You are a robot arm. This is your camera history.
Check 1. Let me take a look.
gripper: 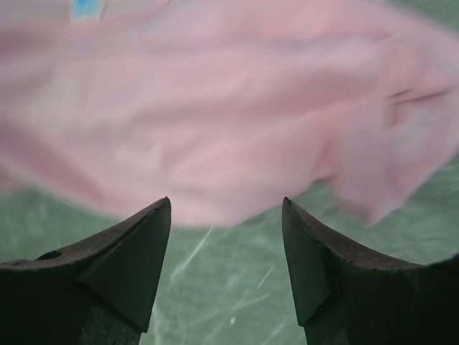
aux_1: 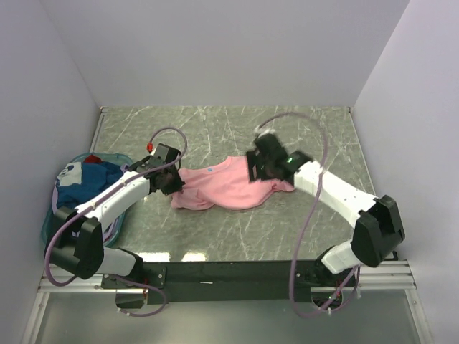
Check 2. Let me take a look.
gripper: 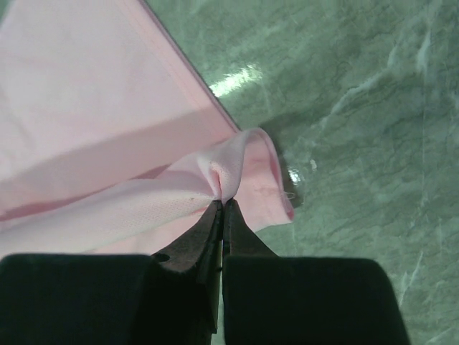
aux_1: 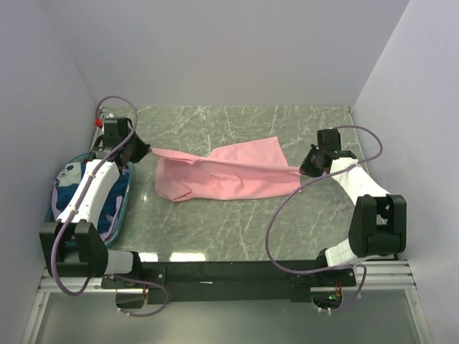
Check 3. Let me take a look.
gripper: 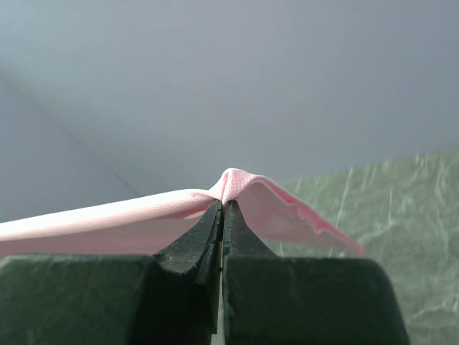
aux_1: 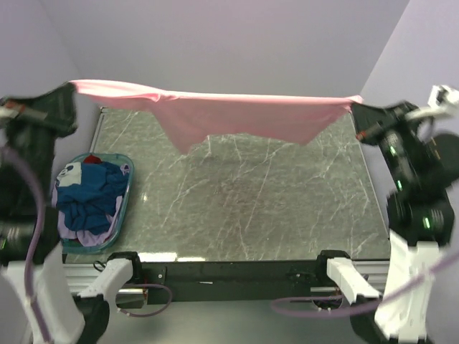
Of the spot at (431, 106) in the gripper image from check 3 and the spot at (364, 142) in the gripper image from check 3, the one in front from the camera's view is the spot at (431, 106) in the gripper image from check 3.
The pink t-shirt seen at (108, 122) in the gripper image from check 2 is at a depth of 10 inches.
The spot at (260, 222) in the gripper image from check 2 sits 9 inches from the camera.
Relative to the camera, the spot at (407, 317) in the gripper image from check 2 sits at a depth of 9 inches.
